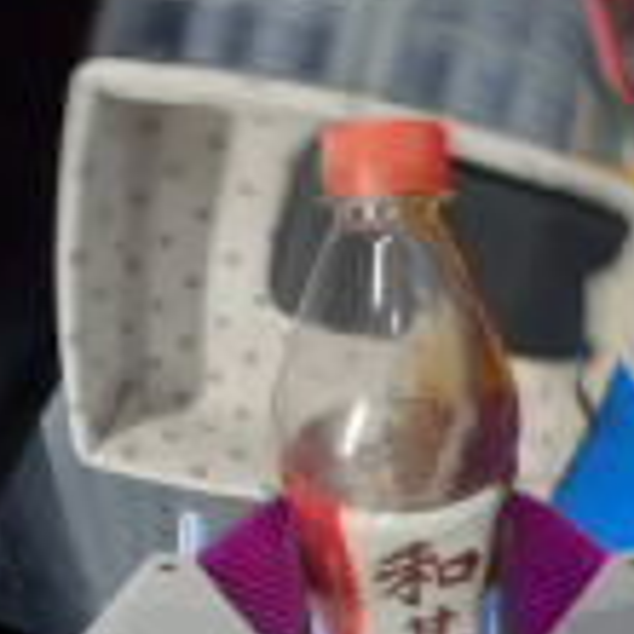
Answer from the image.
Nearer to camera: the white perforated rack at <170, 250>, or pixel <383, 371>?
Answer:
Pixel <383, 371>.
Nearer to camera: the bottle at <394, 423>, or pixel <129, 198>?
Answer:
The bottle at <394, 423>.
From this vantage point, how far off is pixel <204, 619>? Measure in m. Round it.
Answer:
Roughly 0.08 m.
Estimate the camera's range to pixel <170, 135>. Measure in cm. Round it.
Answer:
Roughly 30 cm.
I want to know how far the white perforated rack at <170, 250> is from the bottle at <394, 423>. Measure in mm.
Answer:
Roughly 266 mm.
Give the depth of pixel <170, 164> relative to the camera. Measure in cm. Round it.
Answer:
Roughly 30 cm.
